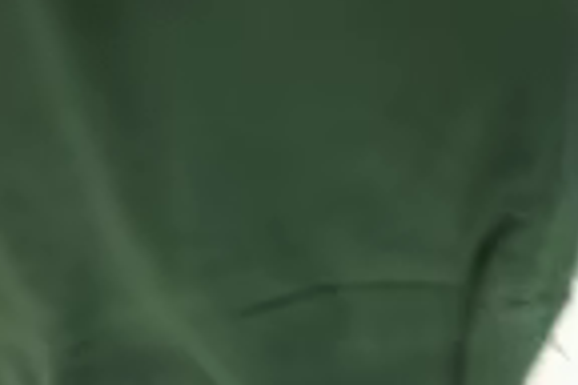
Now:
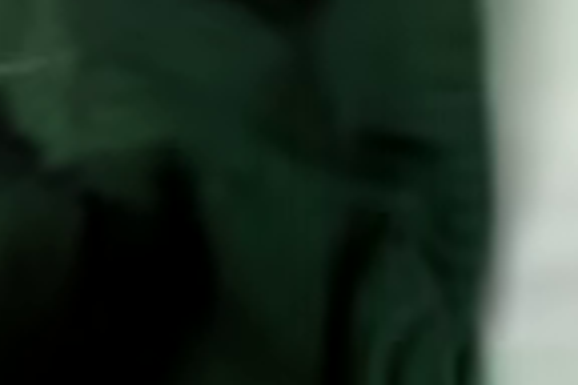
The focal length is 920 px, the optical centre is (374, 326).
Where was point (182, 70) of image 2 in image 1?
out of view
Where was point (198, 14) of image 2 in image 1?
out of view
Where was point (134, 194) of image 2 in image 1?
out of view
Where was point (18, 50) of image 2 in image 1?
out of view
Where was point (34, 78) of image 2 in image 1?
out of view
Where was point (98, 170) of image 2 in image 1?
out of view
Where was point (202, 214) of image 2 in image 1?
out of view
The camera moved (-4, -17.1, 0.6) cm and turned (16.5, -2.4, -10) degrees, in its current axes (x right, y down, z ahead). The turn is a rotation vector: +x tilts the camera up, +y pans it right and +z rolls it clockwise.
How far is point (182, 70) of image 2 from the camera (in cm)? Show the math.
Match in image 1: out of view, so can't triangulate
Depth by eye ≈ 19.0 cm
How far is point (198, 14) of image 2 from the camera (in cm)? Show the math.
Match in image 1: out of view, so can't triangulate
Depth by eye ≈ 18.6 cm
